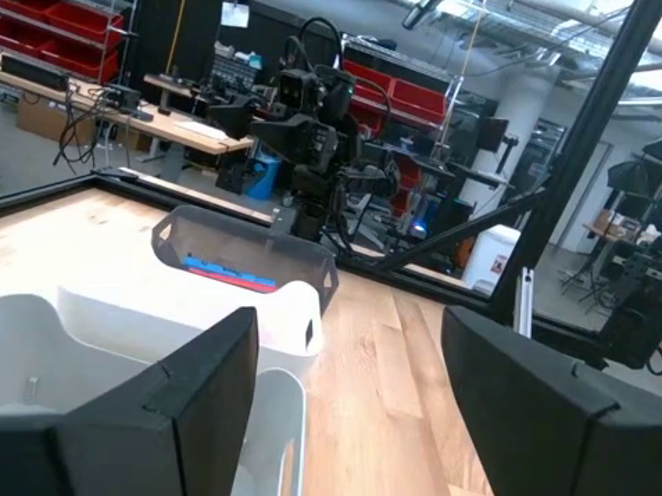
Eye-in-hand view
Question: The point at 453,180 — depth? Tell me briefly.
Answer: The distance between the lens and the point at 453,180 is 416.6 centimetres.

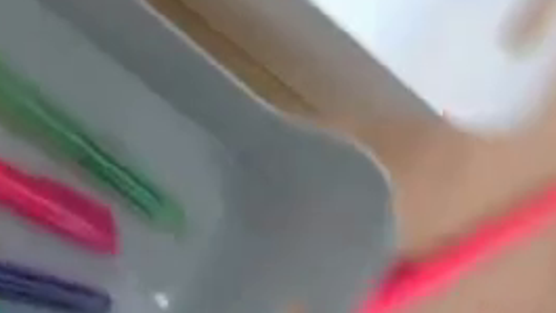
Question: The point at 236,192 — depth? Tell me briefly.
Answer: The distance between the lens and the point at 236,192 is 24.1 centimetres.

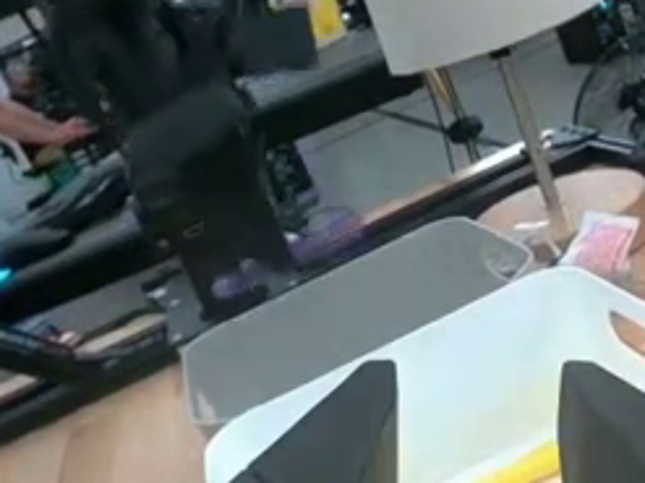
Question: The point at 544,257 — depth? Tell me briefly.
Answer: The distance between the lens and the point at 544,257 is 56.6 centimetres.

